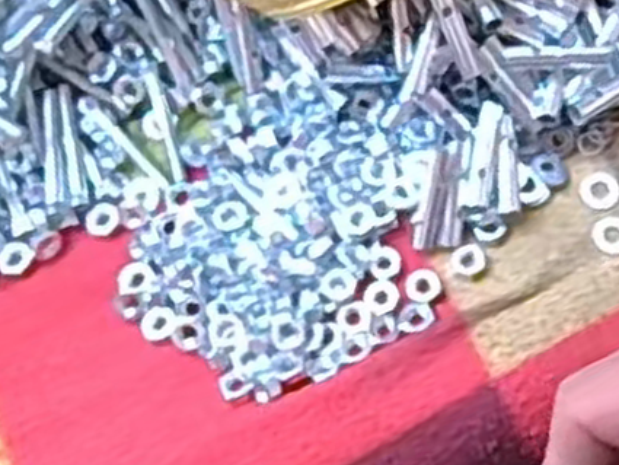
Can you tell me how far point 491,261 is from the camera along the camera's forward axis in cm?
44.5

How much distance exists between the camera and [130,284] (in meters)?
0.464

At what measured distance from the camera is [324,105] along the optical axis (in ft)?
1.511

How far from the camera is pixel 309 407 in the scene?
42.0 cm

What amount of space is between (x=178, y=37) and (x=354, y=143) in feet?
0.312

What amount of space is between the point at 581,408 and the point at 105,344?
21.1cm

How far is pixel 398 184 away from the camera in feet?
1.472

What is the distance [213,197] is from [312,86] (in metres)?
0.063

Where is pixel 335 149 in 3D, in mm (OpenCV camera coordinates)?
(11, -36, 460)

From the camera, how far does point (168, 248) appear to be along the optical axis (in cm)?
45.6

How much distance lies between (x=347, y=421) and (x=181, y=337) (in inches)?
3.13

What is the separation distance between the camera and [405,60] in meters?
0.446

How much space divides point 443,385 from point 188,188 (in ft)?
0.456

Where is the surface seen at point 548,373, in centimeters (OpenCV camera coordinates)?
(9.4, 5.6, 41.8)

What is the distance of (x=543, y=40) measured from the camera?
1.454 ft

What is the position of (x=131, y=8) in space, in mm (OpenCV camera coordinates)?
(-77, -99, 476)

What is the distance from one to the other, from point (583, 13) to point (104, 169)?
222 millimetres

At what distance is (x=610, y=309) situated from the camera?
1.381 ft
